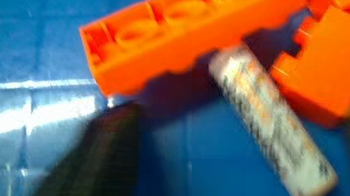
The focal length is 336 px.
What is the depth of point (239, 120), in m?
0.101
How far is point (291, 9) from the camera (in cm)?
9.8
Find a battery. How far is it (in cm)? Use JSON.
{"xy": [273, 126], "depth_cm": 9.0}
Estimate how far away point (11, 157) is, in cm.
9.8
